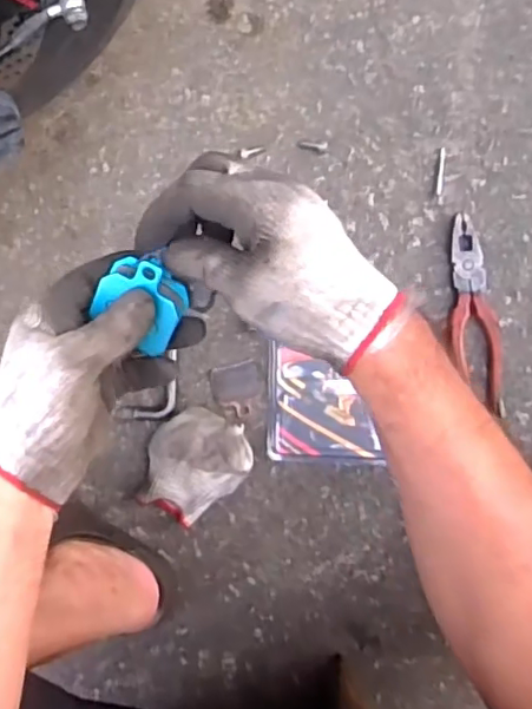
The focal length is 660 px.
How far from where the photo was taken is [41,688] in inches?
15.60

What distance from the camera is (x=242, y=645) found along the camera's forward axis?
67.6cm

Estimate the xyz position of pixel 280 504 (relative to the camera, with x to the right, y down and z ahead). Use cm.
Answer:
(0.9, 14.8, 67.8)

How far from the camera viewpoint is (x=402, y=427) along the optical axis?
0.34m

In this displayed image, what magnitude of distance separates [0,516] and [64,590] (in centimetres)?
25.4

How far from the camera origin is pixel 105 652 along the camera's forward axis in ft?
2.24

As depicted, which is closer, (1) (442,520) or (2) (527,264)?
(1) (442,520)

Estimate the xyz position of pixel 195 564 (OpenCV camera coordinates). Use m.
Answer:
(-0.077, 0.211, 0.678)

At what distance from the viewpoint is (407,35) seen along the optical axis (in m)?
0.69

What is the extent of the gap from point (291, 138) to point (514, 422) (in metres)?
0.36

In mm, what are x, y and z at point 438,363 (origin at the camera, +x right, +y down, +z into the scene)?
(81, 3, 337)

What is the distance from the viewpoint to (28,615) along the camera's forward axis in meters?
0.34

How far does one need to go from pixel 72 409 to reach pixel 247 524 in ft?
1.26

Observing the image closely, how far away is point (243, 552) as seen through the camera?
677 mm

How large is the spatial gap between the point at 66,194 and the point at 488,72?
1.502ft

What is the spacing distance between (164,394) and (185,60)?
0.36m

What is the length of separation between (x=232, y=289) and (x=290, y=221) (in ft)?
0.15

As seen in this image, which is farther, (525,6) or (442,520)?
(525,6)

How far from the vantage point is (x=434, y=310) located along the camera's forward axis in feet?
2.25

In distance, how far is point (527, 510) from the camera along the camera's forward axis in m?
0.34
